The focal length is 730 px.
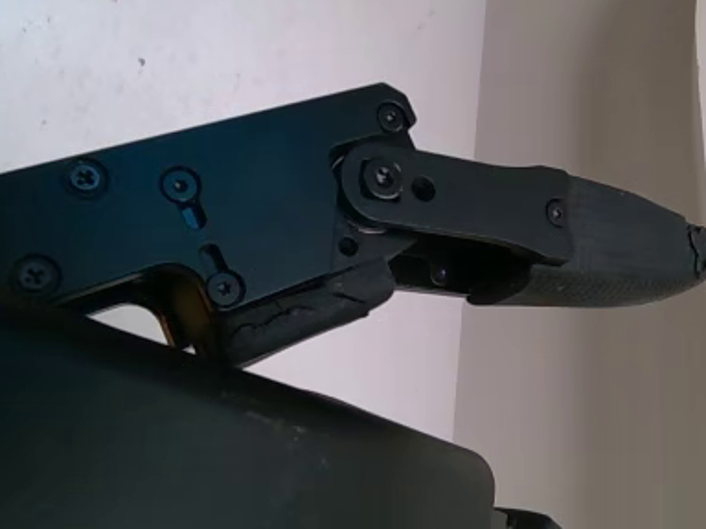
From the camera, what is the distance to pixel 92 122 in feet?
0.88

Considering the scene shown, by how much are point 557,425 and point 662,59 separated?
0.43 metres

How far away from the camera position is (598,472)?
62.2 cm

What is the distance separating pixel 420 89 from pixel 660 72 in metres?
0.34

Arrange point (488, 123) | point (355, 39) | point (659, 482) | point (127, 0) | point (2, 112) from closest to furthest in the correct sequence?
point (2, 112) → point (127, 0) → point (355, 39) → point (659, 482) → point (488, 123)

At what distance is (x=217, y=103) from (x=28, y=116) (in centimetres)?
10.6

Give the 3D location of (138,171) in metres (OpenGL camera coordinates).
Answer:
(-0.022, 0.010, -0.079)

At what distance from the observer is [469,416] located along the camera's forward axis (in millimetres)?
674

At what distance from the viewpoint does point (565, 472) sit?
2.073 feet

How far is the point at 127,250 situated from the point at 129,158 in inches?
0.40

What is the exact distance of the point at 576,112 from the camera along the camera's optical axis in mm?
786

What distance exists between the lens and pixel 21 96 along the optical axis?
0.796 feet

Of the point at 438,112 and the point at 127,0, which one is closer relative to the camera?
the point at 127,0

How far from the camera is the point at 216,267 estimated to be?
0.08 m

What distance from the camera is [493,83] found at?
81.8 centimetres

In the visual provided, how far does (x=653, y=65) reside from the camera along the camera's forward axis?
2.553 feet

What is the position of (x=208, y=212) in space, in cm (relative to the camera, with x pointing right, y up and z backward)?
(-1.5, 0.6, -8.1)

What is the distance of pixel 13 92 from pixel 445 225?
0.644ft

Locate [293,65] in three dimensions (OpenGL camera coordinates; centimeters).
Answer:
(-3.1, 10.8, -40.0)

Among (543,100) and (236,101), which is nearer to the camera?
(236,101)

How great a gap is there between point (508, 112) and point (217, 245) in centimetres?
76.2

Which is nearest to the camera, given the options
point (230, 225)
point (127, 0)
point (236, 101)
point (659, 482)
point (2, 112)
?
point (230, 225)

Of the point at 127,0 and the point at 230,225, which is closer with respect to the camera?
the point at 230,225
